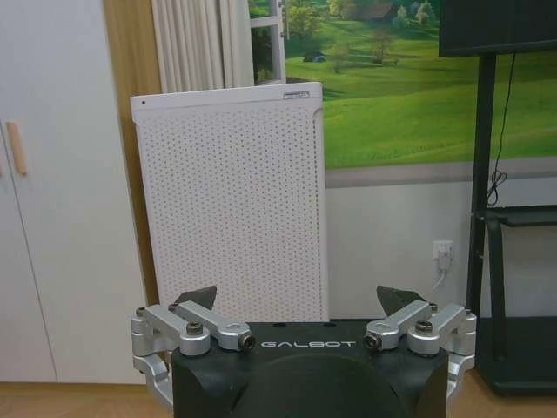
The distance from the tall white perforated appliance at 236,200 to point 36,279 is 0.77 m.
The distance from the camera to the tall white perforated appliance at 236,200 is 1.01 m.
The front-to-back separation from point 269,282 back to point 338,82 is 0.35 m.
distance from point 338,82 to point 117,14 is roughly 0.82 m
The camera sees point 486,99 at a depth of 1.24 m.
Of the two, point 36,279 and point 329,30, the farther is point 329,30.
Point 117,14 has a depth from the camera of 1.04 m.
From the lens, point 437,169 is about 1.43 m away.
